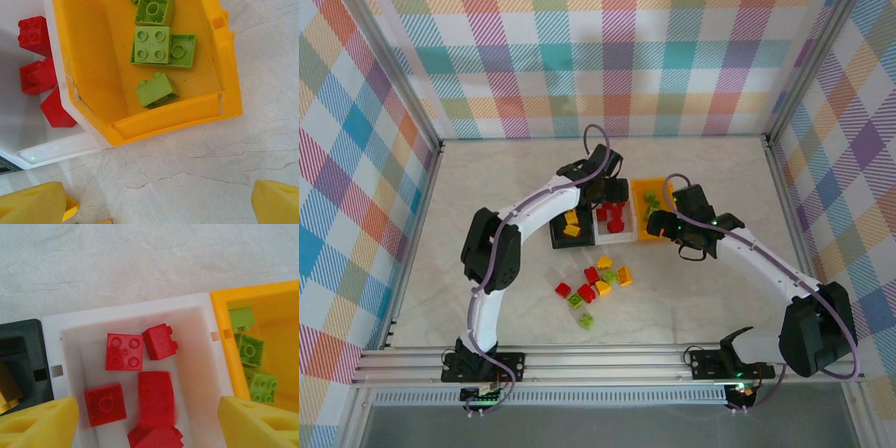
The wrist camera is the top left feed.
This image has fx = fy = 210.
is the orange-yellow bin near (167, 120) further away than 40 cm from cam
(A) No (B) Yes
(A)
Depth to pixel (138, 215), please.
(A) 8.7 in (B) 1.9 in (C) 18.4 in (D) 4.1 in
(A)
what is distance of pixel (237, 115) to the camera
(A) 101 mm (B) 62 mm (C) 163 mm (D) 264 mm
(C)
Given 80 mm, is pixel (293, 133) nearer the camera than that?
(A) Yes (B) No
(B)
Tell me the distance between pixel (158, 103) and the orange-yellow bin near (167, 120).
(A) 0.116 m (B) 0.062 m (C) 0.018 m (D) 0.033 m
(D)
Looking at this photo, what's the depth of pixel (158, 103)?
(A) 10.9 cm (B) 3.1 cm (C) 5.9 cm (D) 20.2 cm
(D)
